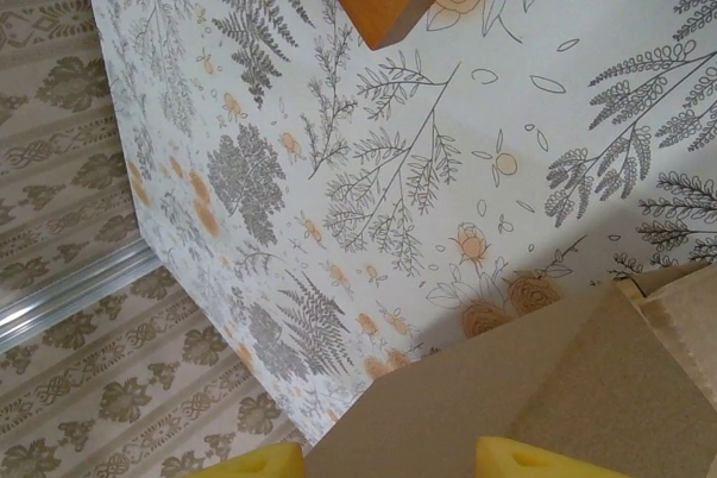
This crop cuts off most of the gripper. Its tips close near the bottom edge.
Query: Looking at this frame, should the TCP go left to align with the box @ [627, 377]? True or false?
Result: False
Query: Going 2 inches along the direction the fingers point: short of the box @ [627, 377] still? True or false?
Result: False
